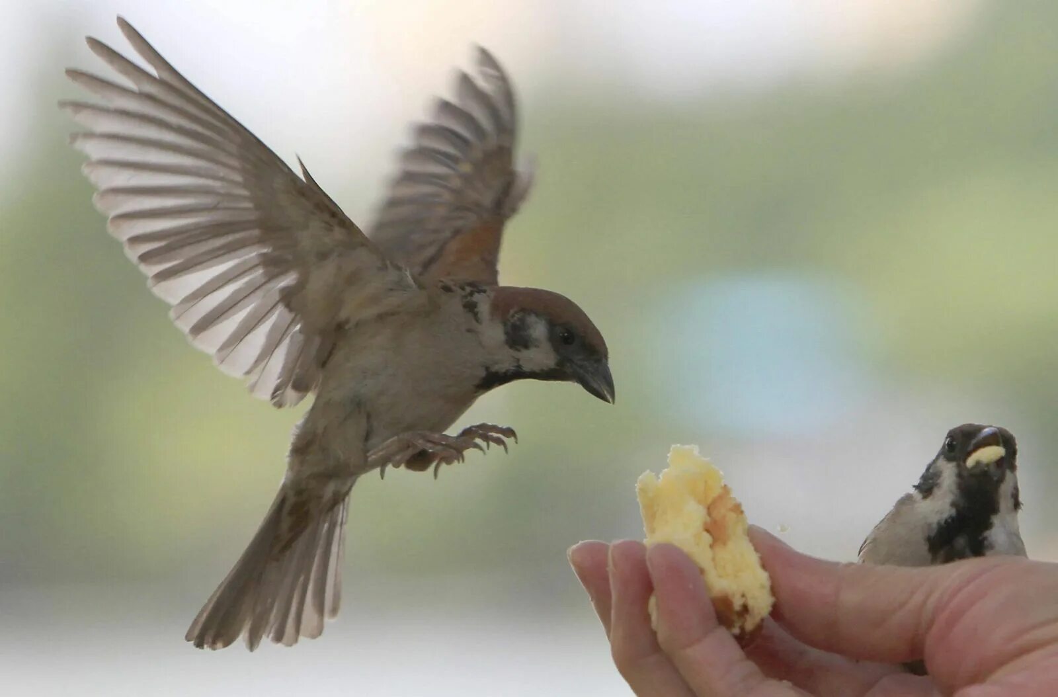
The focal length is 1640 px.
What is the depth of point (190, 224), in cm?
39.4
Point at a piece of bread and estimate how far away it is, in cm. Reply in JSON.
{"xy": [708, 536], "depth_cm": 33.5}
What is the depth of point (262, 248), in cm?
39.2
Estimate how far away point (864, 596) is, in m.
0.337
